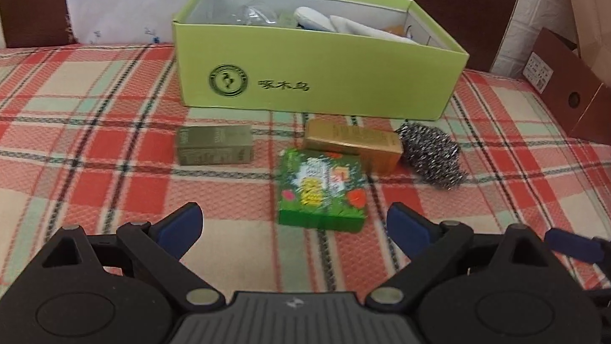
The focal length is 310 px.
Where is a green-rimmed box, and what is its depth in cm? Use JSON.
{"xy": [227, 65], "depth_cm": 26.6}
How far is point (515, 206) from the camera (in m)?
0.25
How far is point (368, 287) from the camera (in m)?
0.18
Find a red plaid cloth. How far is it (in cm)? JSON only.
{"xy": [68, 134], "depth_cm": 24.2}
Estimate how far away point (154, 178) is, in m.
0.23
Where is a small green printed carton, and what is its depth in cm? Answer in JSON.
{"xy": [321, 187], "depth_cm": 22.1}
